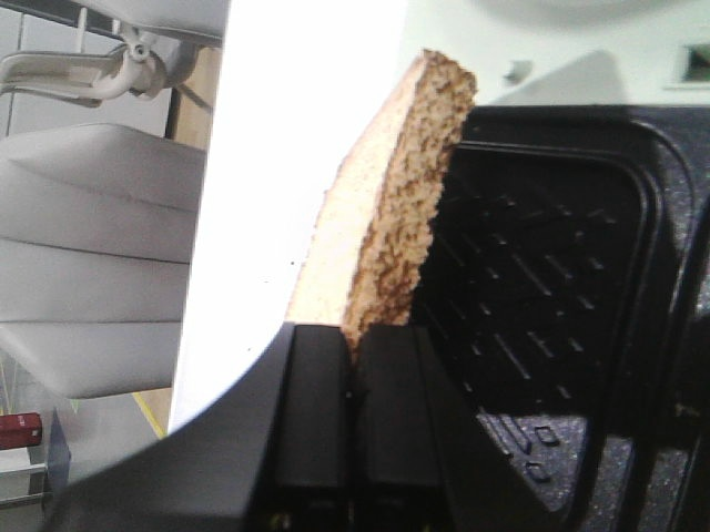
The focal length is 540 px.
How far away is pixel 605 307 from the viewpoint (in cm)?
15.1

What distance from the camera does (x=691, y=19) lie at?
13.4 centimetres

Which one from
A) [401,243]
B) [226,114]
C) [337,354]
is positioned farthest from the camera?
[226,114]

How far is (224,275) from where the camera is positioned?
1.583ft

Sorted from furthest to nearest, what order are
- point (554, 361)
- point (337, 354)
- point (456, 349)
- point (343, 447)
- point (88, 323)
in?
point (88, 323)
point (456, 349)
point (554, 361)
point (337, 354)
point (343, 447)

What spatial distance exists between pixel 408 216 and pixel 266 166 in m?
0.323

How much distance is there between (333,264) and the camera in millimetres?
132

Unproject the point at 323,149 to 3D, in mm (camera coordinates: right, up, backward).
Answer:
(-22, 62, -366)

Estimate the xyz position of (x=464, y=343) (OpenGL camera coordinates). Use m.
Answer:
(0.038, -0.036, -0.191)

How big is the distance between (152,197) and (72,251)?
185 millimetres

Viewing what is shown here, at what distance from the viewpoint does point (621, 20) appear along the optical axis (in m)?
0.149

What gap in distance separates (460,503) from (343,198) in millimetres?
84

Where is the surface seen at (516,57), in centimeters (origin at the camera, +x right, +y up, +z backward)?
(5.2, 5.9, -17.6)

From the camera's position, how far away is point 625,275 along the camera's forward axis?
0.482ft

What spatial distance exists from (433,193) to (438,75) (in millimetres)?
28

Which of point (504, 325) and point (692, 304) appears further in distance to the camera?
point (504, 325)

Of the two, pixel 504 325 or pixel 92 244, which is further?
pixel 92 244

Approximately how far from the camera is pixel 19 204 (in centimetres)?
96.5

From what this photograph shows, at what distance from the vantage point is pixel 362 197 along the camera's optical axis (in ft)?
0.426

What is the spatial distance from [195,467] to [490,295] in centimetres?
13.4

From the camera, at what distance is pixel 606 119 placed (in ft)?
0.494

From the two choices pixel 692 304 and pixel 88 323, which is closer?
pixel 692 304

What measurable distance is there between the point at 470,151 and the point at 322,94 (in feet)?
0.672
